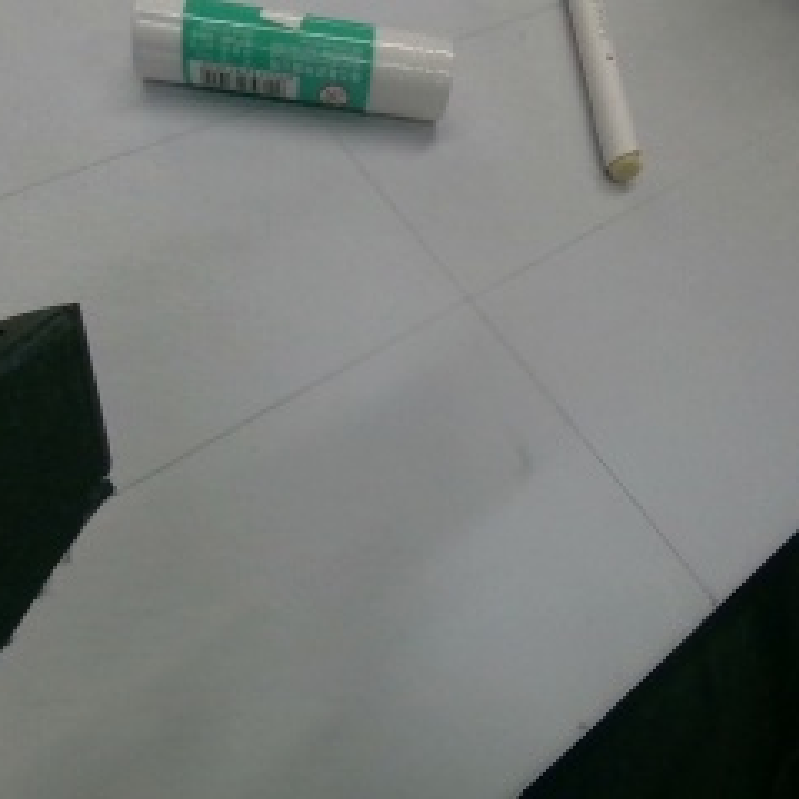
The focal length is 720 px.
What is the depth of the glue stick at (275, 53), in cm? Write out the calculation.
Physical span: about 9.4 cm
Endpoints: (134, 32), (450, 81)
Span in pixels = sqrt((450 - 134)^2 + (81 - 32)^2) = 320 px
Distance = focal length * physical span / span in pixels = 720 * 9.4 / 320 = 21.1 cm
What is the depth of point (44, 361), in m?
0.076
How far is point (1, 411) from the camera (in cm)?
6.9
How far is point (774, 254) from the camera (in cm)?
24.4
